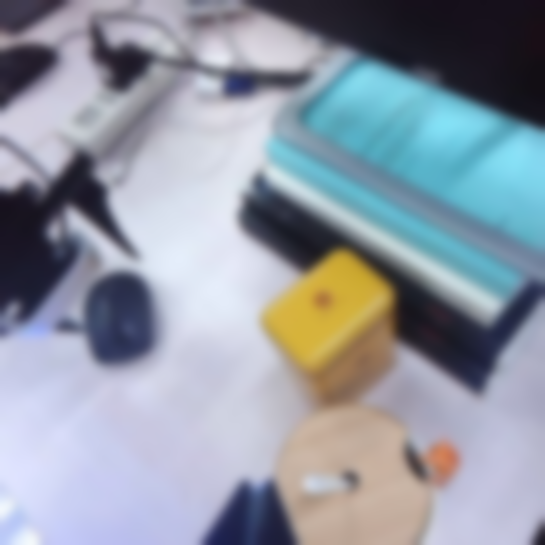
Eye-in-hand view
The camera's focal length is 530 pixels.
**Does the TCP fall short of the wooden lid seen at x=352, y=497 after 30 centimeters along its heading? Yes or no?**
No

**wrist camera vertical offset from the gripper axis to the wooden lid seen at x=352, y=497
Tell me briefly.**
It's 21.8 centimeters down.

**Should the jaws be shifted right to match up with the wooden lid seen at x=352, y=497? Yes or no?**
Yes

